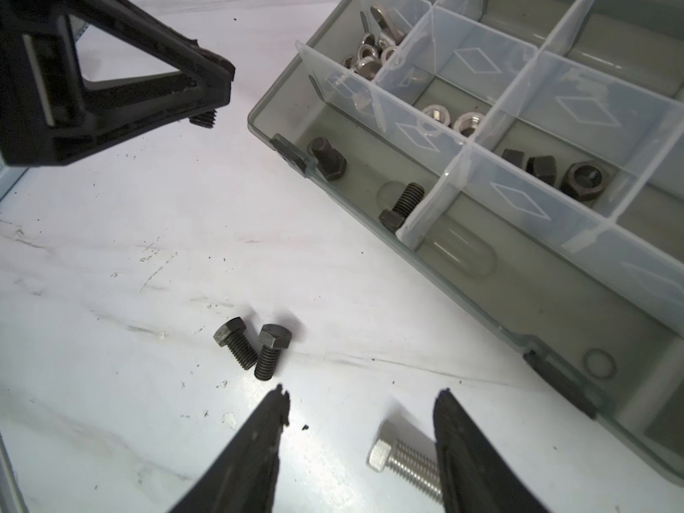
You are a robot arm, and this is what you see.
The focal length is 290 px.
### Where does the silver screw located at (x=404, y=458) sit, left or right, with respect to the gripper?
right

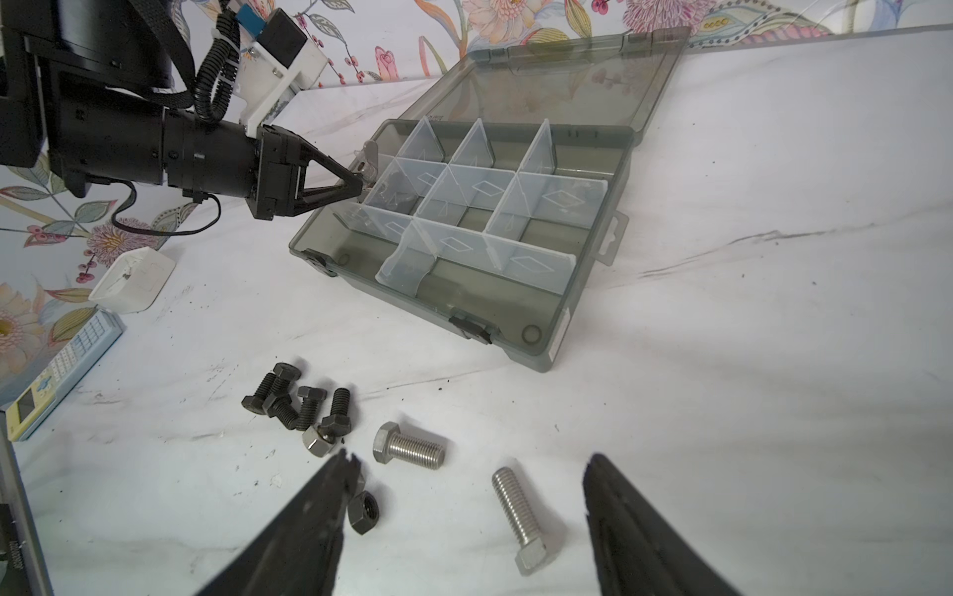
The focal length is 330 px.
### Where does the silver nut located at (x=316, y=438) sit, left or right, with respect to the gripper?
left

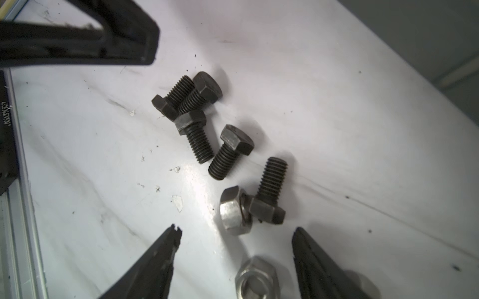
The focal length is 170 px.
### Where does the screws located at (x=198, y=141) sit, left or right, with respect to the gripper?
left

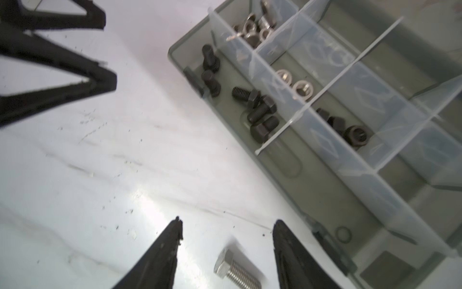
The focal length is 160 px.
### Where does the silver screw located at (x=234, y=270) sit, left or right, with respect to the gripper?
right

